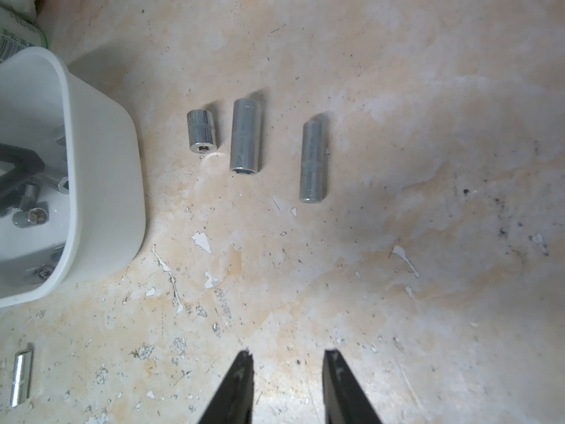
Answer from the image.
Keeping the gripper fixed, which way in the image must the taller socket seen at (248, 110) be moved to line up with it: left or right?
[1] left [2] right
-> [2]
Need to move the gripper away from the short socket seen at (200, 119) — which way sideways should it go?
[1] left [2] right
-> [2]
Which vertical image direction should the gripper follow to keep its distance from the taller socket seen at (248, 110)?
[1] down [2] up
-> [1]
